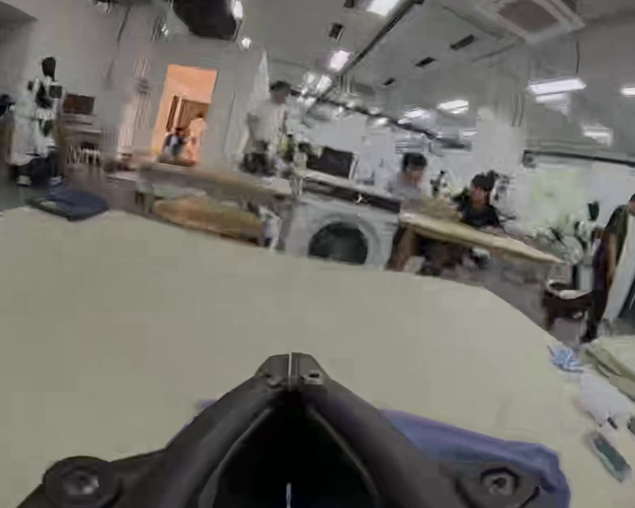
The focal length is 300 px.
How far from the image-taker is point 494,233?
2393mm

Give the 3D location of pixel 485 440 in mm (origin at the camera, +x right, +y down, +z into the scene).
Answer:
(295, 327, 418)

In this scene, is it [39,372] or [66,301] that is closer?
[39,372]

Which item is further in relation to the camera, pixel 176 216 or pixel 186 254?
pixel 176 216

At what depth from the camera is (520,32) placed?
2533mm

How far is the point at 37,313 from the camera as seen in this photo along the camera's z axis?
1.203 feet

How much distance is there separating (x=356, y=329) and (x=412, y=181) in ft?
6.639

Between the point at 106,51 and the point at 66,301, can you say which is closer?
the point at 66,301

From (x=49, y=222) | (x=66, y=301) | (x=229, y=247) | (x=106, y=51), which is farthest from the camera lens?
(x=106, y=51)

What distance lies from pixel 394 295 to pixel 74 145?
466.4 centimetres

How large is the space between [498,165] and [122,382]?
7443mm

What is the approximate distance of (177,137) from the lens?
3.155 metres

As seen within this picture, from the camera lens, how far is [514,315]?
3.563 feet

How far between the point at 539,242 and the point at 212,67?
6.911 metres

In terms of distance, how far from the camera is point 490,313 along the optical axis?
41.18 inches

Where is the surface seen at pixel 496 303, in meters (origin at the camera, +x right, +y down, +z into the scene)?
(0.774, 0.227, 1.173)

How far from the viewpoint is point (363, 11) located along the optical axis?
611.7 centimetres

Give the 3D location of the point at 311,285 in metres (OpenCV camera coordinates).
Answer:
(-0.016, 0.093, 0.894)

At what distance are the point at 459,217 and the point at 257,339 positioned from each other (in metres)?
2.300

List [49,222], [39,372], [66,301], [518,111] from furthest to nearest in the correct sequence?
[518,111]
[49,222]
[66,301]
[39,372]

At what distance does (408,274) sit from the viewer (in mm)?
1277

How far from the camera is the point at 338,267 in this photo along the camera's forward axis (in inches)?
44.58

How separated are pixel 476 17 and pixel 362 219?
689.3 centimetres
